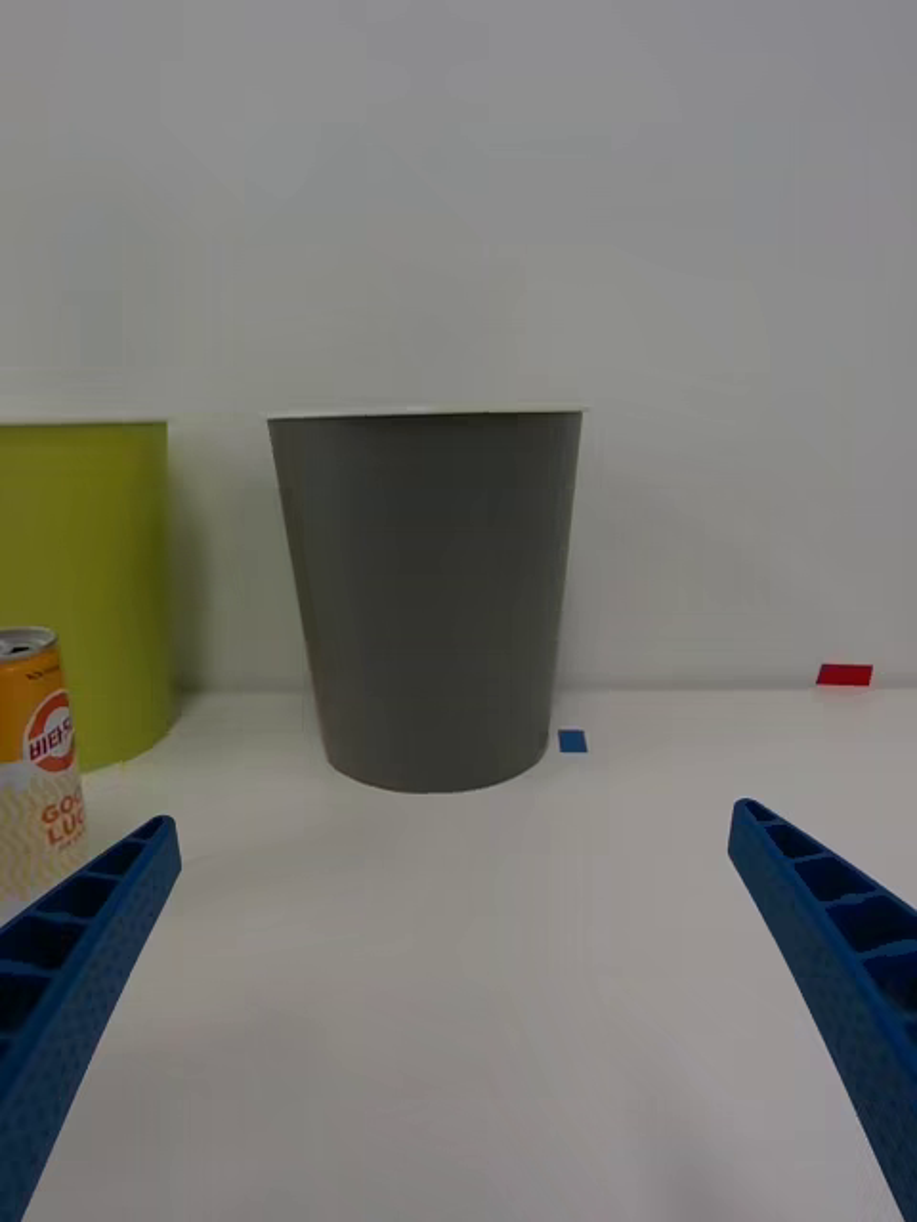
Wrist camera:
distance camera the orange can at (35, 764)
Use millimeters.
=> 319 mm
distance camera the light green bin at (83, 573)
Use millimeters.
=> 464 mm
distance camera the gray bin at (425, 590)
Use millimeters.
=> 419 mm
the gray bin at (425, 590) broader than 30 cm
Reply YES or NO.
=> NO
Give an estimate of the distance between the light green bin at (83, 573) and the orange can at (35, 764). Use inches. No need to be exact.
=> 7 in
